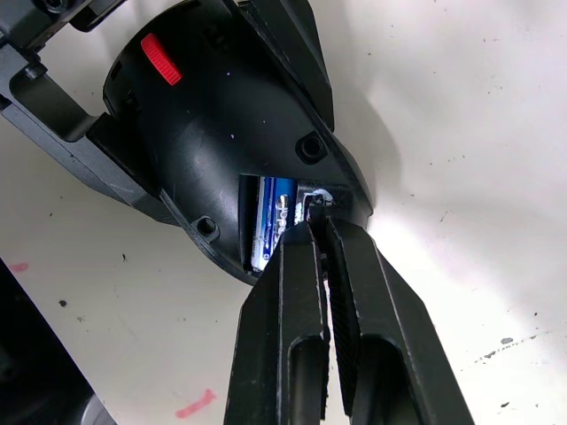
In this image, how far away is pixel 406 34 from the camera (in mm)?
117

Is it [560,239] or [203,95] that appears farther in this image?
[560,239]

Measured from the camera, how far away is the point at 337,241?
0.087 m

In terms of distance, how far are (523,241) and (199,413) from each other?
0.487 feet

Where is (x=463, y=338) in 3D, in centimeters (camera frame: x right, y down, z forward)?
(6.9, 4.9, 13.2)

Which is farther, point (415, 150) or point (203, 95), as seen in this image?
point (415, 150)

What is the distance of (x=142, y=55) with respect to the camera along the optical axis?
10.7cm

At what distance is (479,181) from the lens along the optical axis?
0.123 m

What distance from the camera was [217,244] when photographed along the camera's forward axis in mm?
111

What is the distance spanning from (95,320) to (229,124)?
10.8 centimetres

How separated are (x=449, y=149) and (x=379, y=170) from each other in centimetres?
2.5

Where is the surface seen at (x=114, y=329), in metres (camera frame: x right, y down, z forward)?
(-0.072, 0.051, 0.147)

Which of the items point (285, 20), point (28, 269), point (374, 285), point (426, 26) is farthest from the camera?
point (28, 269)

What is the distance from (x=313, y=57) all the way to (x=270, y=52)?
0.042 feet

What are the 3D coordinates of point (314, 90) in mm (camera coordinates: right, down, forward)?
(9, -36, 104)

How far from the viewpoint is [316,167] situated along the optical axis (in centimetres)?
10.0

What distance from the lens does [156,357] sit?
147 millimetres

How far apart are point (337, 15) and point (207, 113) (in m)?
0.059

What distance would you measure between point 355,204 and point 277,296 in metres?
0.051

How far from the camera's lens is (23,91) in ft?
0.295

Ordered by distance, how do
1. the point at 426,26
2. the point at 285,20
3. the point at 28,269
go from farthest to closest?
1. the point at 28,269
2. the point at 426,26
3. the point at 285,20

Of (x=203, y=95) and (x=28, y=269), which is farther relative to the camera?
(x=28, y=269)

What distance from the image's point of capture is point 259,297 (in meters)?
0.068
